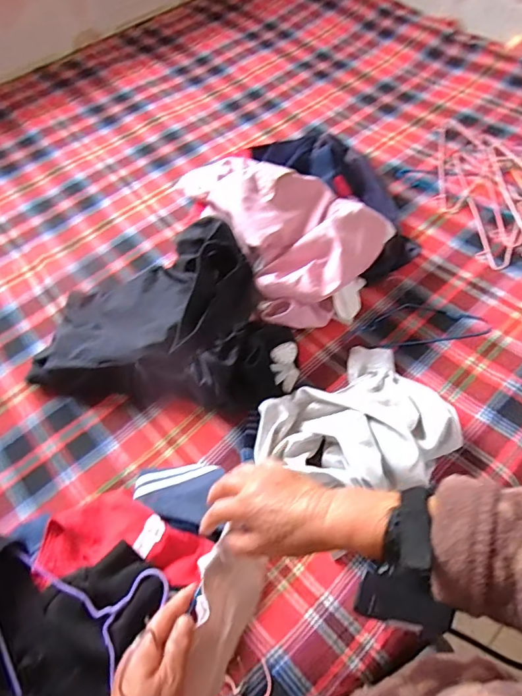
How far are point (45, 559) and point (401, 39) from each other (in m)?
1.692

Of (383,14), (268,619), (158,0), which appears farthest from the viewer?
(158,0)

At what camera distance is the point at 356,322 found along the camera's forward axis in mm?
919

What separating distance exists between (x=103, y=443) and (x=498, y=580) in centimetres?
67.3

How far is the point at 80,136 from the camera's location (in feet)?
4.272

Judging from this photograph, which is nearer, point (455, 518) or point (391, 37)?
point (455, 518)

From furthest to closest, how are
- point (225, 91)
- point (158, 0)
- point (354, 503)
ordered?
1. point (158, 0)
2. point (225, 91)
3. point (354, 503)

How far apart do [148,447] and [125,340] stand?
0.193 meters

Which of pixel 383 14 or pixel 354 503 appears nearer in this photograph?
pixel 354 503

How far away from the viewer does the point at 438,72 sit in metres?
1.377

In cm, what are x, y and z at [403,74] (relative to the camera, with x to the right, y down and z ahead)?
(42.7, -81.7, 138.8)

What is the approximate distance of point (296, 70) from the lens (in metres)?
1.438

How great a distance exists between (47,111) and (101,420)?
1.025 meters

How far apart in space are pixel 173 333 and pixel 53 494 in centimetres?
33.2

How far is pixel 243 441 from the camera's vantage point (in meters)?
0.802

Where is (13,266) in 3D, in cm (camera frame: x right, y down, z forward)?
(-56.1, -18.4, 105.1)

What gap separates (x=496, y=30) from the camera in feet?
4.602

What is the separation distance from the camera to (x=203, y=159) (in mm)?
1238

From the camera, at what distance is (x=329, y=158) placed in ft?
3.468

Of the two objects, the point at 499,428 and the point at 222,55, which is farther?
the point at 222,55

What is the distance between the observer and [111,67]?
1.482 m

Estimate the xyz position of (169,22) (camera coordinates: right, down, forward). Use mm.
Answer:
(-315, -1123, 1599)

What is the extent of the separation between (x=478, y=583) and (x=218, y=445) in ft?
1.753
